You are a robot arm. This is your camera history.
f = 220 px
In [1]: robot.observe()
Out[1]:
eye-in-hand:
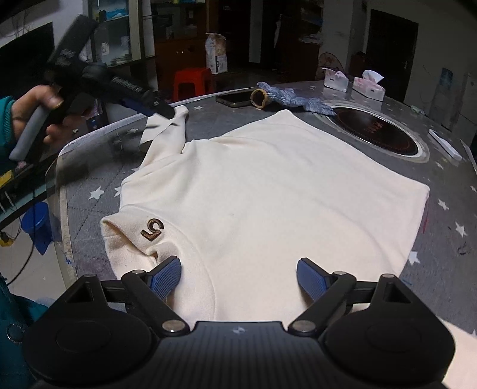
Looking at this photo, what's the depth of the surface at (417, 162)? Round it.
It's 32 cm away.
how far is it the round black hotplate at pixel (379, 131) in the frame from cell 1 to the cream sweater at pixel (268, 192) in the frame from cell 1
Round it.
37 cm
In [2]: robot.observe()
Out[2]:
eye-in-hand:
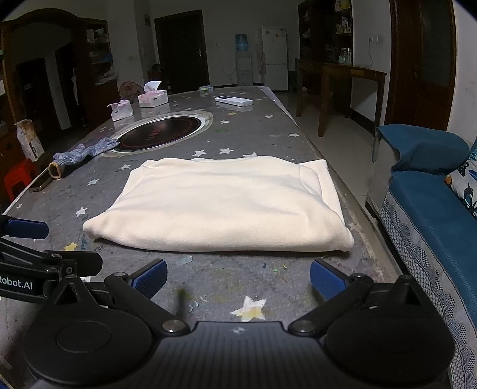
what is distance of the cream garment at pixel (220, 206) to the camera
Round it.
About 22 cm.
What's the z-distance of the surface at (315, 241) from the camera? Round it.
About 17 cm from the camera.
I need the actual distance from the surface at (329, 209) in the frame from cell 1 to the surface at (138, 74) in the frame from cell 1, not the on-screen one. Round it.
Straight line: 195 cm.
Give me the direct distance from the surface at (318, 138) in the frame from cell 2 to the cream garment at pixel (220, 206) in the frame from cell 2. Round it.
Roughly 215 cm.
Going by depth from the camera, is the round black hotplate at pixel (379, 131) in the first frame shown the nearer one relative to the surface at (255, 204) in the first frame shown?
No
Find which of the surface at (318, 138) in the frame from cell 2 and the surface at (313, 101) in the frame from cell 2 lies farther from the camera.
Looks like the surface at (313, 101) in the frame from cell 2.
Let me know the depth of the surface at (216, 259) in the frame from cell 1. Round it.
Estimated at 16 cm.
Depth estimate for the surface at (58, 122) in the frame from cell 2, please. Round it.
321 cm from the camera.
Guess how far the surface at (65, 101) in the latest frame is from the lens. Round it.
About 307 cm.
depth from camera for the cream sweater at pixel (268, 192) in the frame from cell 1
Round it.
Estimated at 22 cm.
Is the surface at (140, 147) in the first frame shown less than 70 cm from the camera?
Yes
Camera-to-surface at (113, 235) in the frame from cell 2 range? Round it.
21 cm.
